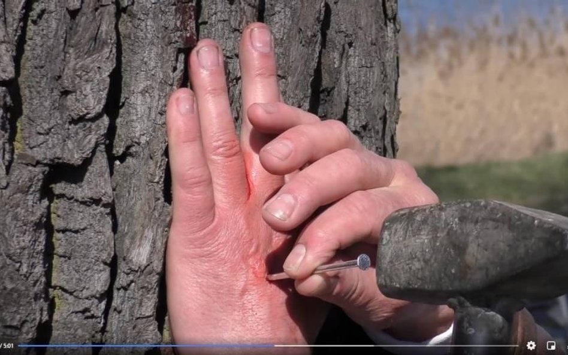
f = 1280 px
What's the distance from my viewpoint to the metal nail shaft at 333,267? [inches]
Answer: 28.9 inches
